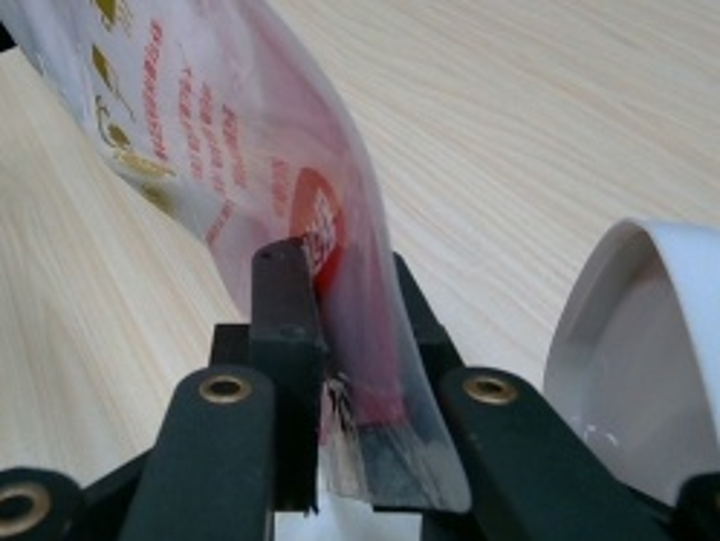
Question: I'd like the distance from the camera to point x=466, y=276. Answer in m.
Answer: 0.33 m.

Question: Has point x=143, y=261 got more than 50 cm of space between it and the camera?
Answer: No

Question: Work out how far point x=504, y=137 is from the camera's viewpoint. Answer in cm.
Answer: 40 cm.

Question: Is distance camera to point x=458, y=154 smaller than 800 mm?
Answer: Yes

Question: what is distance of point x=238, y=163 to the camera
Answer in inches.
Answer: Roughly 5 in from the viewpoint.

